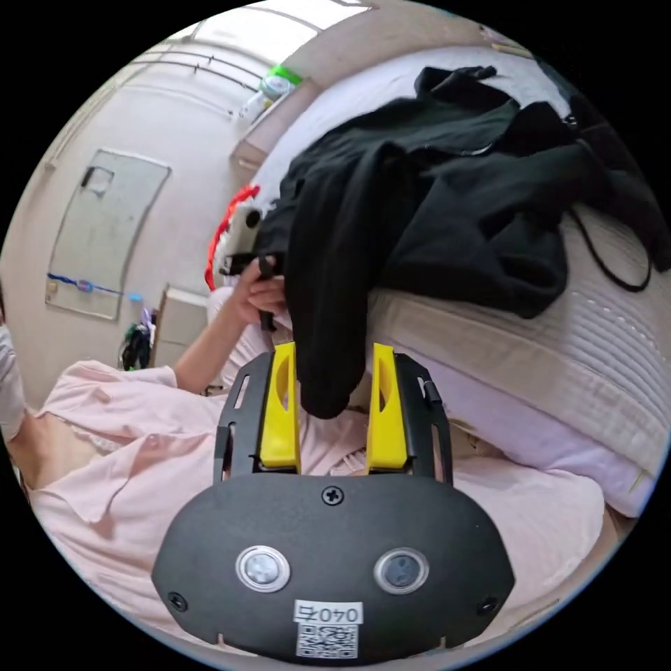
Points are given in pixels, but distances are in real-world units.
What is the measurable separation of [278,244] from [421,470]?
455mm

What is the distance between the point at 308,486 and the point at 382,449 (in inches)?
1.17

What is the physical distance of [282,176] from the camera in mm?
617

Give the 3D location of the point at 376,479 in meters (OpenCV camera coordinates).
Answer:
(0.012, 0.039, 0.047)

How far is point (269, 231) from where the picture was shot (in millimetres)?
433

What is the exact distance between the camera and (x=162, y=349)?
1.040 metres

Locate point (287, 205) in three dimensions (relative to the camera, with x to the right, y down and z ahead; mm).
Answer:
(-116, -340, 402)

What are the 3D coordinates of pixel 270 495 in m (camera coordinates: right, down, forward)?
(-0.018, 0.042, 0.043)

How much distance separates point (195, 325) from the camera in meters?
1.160

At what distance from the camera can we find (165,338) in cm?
103.7

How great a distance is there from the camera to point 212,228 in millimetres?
1378

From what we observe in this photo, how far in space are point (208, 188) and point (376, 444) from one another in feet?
7.092

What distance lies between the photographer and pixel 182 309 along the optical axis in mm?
1069

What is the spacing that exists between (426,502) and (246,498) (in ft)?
0.167

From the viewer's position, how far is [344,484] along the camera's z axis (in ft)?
0.152

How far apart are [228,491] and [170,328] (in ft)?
4.866

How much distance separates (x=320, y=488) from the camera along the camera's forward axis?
4.5 centimetres
